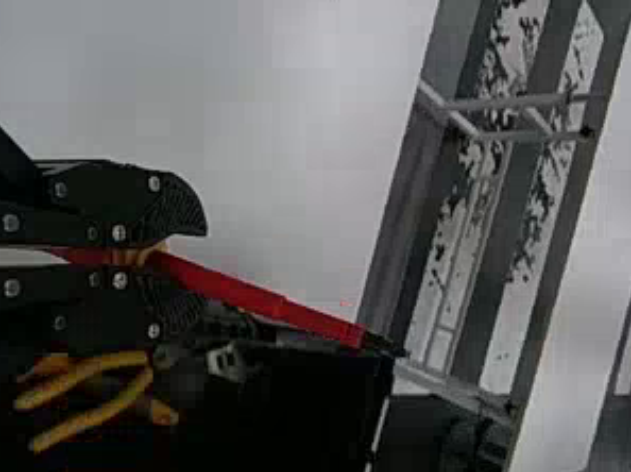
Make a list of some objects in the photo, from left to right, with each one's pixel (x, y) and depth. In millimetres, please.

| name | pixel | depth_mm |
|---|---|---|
| yellow-handled pliers | [69, 373] | 336 |
| white metal frame | [445, 111] | 1725 |
| white panel | [517, 305] | 2573 |

